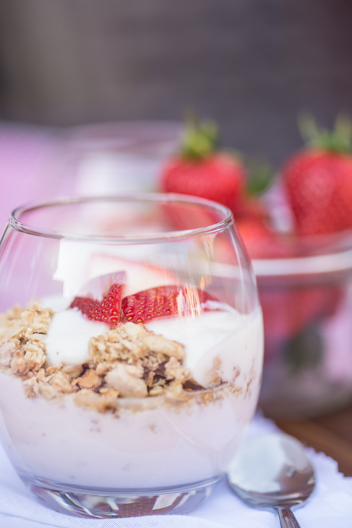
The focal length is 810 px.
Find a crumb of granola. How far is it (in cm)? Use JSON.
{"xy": [126, 381], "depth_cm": 20.7}
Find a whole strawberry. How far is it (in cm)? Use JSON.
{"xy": [204, 168], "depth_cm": 35.4}
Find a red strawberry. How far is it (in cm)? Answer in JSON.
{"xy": [164, 302], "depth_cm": 21.7}
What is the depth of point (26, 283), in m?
0.235
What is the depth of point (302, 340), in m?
0.320
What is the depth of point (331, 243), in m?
0.304
